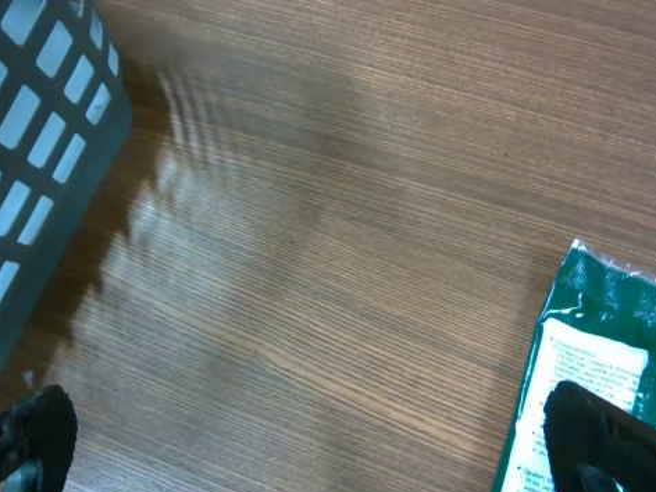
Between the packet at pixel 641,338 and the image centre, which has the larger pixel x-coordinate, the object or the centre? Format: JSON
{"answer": "the object"}
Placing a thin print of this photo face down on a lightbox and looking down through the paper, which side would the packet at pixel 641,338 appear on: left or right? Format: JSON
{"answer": "left"}
